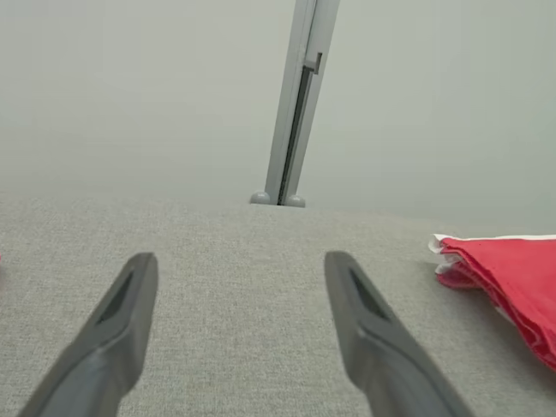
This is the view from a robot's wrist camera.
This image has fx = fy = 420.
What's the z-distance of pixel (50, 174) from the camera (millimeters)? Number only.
743
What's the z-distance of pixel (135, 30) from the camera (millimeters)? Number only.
665
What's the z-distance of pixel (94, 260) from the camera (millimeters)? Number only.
314
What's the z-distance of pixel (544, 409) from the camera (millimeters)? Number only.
252
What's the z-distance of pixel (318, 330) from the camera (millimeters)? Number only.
280
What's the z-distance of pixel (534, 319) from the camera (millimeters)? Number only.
265
